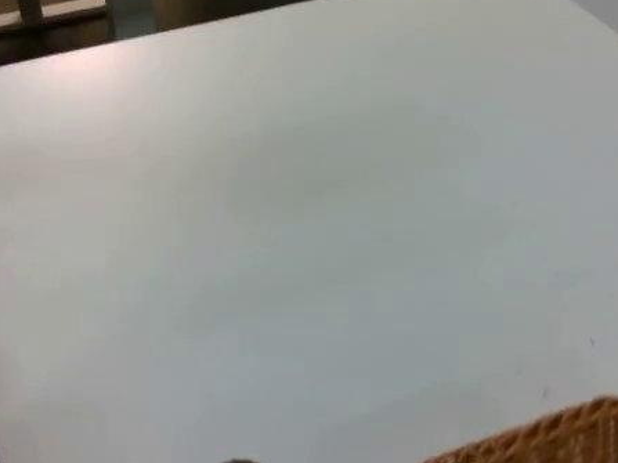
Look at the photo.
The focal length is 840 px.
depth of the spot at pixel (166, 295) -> Around 59.9 cm
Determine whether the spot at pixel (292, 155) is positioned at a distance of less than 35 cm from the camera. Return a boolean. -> False
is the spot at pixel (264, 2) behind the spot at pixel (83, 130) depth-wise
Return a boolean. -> True
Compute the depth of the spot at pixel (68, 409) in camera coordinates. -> Around 52.2 cm
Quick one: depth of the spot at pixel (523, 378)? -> Around 55.8 cm
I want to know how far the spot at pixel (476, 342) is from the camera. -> Around 58.1 cm
